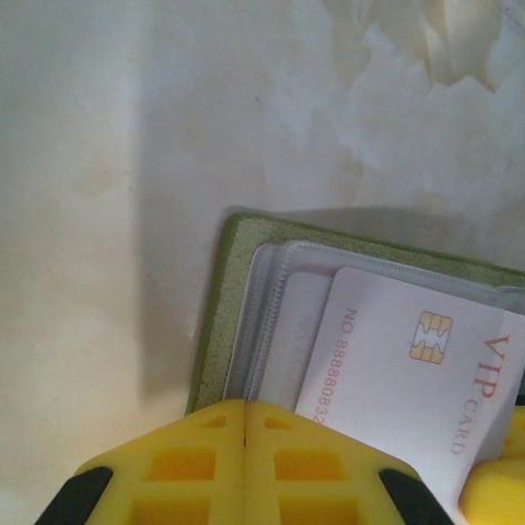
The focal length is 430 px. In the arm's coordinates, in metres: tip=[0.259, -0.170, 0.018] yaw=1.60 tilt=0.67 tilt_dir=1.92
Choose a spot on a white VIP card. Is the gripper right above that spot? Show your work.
White VIP card: pixel (412, 372)
Spot straight below the gripper: (224, 406)
Gap right in the image ~ 0.034 m
Gap up in the image ~ 0.009 m
Image right, in the arm's axes = (cos(yaw), sin(yaw)) = (cos(1.60), sin(1.60)) = (-0.029, 1.000)
Image up, in the arm's axes = (-sin(yaw), cos(yaw)) = (-1.000, -0.029)
Move = gap right * image right + gap up * image up = 0.034 * (-0.029, 1.000) + 0.009 * (-1.000, -0.029) = (-0.010, 0.034) m
Target = tip + move = (0.259, -0.170) + (-0.010, 0.034) = (0.249, -0.136) m
Length of the move = sqrt((-0.010)**2 + 0.034**2) = 0.035 m
Lined up (within 0.02 m)? 0.035 >= 0.02, so no
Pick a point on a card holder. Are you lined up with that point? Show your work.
Card holder: pixel (222, 295)
Spot straight below the gripper: (224, 406)
Gap right in the image ~ -0.001 m
Gap up in the image ~ 0.028 m
Image right, in the arm's axes = (cos(yaw), sin(yaw)) = (cos(1.60), sin(1.60)) = (-0.029, 1.000)
Image up, in the arm's axes = (-sin(yaw), cos(yaw)) = (-1.000, -0.029)
Move = gap right * image right + gap up * image up = -0.001 * (-0.029, 1.000) + 0.028 * (-1.000, -0.029) = (-0.028, -0.002) m
Target = tip + move = (0.259, -0.170) + (-0.028, -0.002) = (0.231, -0.172) m
Length of the move = sqrt((-0.028)**2 + (-0.002)**2) = 0.028 m
Lined up (within 0.02 m)? 0.028 >= 0.02, so no
